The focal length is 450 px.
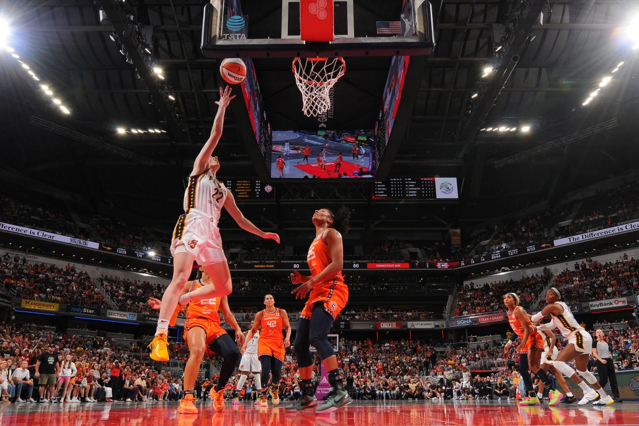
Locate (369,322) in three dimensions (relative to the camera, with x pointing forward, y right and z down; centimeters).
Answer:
(3173, 353, 765)

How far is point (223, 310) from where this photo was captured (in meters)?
5.87

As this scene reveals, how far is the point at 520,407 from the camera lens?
23.7 ft

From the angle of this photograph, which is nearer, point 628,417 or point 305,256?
point 628,417

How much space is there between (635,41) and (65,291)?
104ft

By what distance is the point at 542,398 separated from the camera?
10.1 m

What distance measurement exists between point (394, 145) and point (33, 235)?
22.0 meters

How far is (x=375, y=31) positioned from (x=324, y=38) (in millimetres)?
5476

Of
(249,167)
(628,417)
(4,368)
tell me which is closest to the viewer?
(628,417)

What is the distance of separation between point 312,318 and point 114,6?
1391 cm

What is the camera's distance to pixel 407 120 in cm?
1712

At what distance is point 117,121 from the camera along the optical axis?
1017 inches

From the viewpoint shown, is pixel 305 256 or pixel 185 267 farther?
pixel 305 256

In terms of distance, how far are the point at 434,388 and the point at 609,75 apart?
57.2ft

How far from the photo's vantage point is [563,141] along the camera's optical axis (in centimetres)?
2794

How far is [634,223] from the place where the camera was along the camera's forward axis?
84.1 ft

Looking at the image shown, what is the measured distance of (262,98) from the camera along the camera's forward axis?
73.5 ft

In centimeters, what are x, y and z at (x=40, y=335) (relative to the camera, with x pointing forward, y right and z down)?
(2250, -1386, 611)

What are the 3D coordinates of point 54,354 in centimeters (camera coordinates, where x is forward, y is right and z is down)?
(1233, -722, 385)

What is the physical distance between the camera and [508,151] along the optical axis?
3089 centimetres

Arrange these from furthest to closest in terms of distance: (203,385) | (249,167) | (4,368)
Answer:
(249,167) → (203,385) → (4,368)

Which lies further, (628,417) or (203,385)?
(203,385)

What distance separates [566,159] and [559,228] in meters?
4.68
